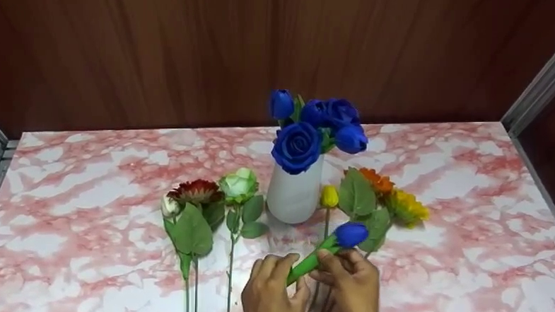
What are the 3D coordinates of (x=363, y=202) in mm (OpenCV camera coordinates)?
(159, 87, 719)

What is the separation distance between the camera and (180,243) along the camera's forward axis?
2.168 feet

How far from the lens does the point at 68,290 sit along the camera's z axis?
61.0 centimetres

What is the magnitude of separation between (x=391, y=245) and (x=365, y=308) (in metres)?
0.260

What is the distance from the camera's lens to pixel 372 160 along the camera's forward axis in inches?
32.44

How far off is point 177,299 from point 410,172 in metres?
0.526

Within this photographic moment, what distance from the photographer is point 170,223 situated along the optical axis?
2.216 ft

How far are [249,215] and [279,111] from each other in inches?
11.29

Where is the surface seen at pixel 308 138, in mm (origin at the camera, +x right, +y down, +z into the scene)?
(39, -23, 489)

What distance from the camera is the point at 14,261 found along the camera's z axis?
2.064 feet

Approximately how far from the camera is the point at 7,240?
0.652 metres

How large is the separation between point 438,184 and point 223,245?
1.485 ft

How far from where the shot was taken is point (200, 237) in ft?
2.161

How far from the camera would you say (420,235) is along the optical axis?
28.64 inches

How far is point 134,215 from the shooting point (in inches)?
27.68

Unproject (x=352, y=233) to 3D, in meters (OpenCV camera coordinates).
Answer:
(0.102, 0.107, 0.527)

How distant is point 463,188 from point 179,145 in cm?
59.6
